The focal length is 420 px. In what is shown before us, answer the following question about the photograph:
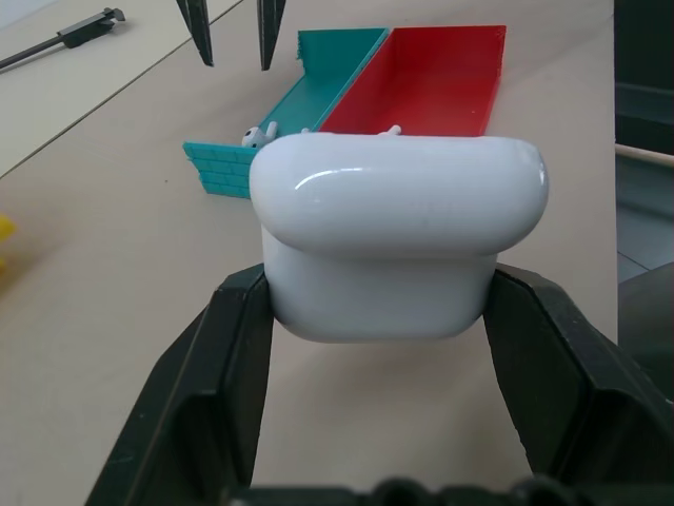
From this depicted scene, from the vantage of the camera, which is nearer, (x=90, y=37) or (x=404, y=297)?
(x=404, y=297)

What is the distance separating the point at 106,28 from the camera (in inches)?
18.86

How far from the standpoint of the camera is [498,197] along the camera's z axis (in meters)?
0.068

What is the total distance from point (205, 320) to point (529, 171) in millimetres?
61

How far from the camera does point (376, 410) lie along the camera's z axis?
12.3 cm

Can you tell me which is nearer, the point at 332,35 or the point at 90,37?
the point at 332,35

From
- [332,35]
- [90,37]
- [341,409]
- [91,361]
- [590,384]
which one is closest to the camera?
[590,384]

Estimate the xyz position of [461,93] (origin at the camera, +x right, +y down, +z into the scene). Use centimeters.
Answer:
(8.0, -10.3, 25.8)

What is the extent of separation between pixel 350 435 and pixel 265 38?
0.663ft

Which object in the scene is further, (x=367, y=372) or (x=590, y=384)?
(x=367, y=372)

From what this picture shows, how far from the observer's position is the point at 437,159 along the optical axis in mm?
70

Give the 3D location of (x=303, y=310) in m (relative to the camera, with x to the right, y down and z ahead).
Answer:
(-0.007, 0.011, 0.089)

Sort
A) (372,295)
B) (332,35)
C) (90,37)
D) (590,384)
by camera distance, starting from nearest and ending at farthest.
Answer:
(590,384) → (372,295) → (332,35) → (90,37)

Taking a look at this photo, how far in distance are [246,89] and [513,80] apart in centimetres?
19.4

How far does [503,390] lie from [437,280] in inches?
1.03

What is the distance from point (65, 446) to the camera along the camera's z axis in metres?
0.148

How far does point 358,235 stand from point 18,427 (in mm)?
166

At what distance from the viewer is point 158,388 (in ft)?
0.210

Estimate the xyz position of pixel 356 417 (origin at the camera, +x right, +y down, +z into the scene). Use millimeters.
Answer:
(6, 47, 123)

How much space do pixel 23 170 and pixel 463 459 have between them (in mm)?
347

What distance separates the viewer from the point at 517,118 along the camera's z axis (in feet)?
0.763

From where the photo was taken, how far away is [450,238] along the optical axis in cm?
7.1

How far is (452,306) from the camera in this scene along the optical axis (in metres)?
0.088
